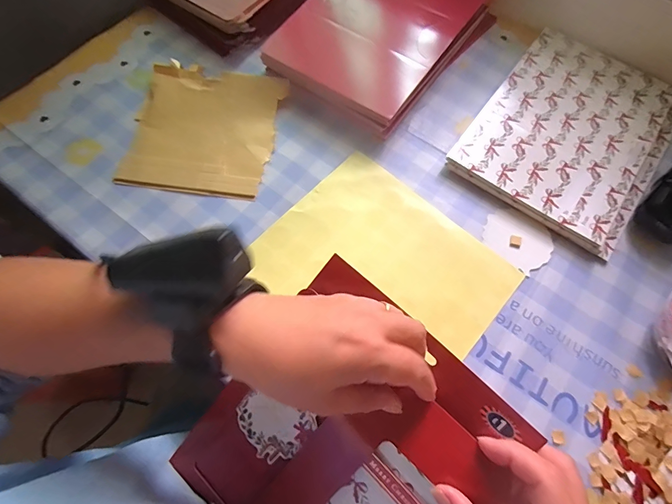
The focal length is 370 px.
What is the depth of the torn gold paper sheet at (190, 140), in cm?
40.2
